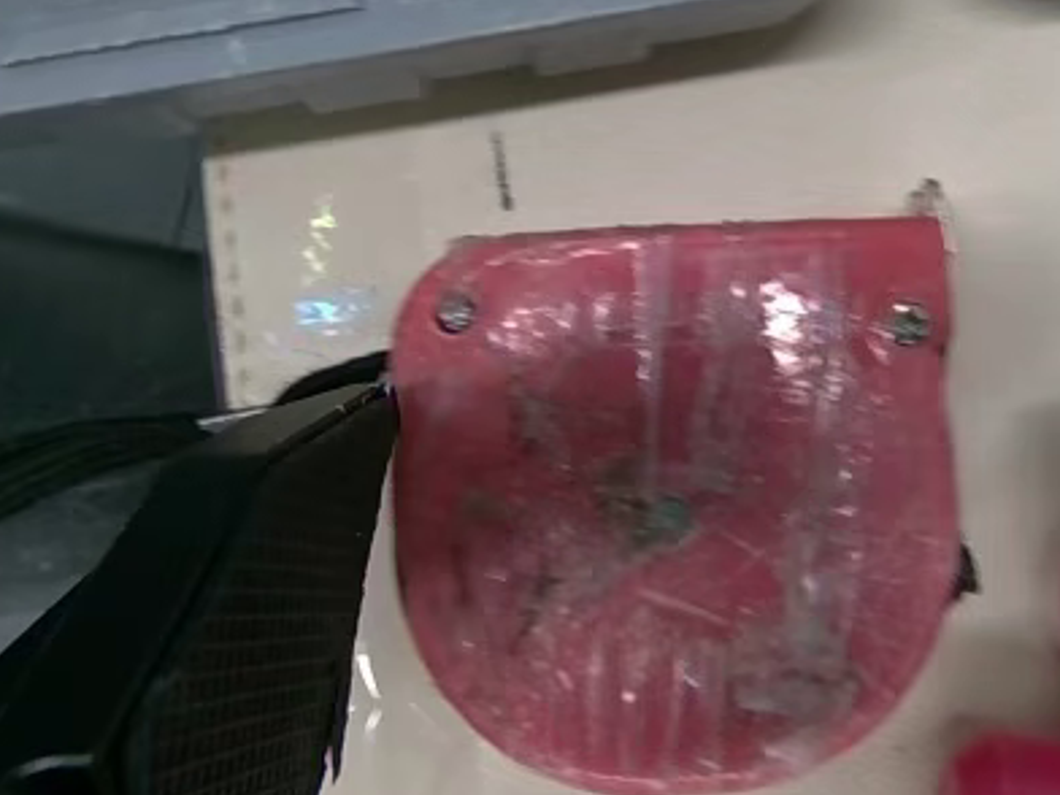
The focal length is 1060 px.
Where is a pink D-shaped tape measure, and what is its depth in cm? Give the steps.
Location: (674, 501)
Edges: (664, 228), (689, 793)
Size in pixels = √((689 - 664)² + (793 - 228)²) = 566 px
Actual size ≈ 5.2 cm
Depth = focal length · actual size / size in pixels = 1060 · 5.2 / 566 = 9.7 cm
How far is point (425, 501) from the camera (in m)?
0.098
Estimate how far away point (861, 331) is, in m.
0.100
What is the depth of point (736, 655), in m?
0.098
